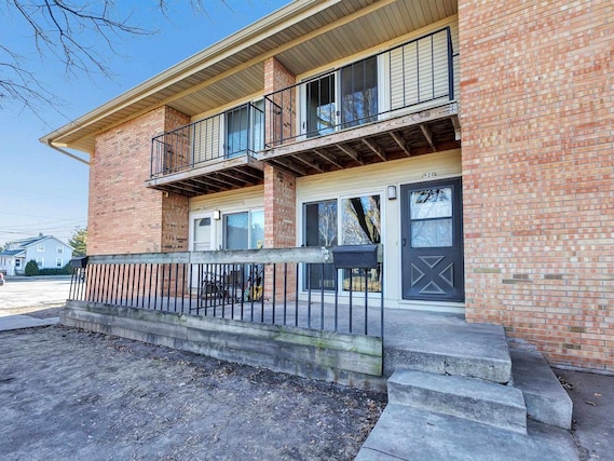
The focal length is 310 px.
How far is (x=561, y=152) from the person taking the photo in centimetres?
343

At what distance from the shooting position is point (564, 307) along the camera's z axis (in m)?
3.32

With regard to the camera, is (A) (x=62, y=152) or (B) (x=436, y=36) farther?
(A) (x=62, y=152)

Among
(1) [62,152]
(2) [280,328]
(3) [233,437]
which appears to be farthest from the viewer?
(1) [62,152]

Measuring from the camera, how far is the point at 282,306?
5561 mm

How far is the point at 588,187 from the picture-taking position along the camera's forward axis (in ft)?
10.8

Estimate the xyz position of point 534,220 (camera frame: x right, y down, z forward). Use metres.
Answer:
(2.55, -0.11, 3.50)

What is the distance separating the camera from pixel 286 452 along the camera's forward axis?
6.66 ft

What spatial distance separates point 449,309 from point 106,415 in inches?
179

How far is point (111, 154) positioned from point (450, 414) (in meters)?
9.87

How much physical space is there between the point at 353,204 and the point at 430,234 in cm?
154

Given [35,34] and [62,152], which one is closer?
[35,34]

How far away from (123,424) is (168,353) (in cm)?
187

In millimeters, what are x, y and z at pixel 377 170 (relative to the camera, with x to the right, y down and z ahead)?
(1302, -1124, 5776)

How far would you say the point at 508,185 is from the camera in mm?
3654

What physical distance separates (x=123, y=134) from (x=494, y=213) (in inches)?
358

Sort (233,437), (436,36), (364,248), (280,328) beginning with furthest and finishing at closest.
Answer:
(436,36)
(280,328)
(364,248)
(233,437)

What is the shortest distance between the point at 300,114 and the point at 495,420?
5950 millimetres

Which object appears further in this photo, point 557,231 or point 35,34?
point 557,231

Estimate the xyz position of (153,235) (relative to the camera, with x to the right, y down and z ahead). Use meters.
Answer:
(-3.75, 0.13, 7.59)

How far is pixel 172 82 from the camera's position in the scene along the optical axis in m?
6.92

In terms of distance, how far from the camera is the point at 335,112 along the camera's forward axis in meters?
6.19

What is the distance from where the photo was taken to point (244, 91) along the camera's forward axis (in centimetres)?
726
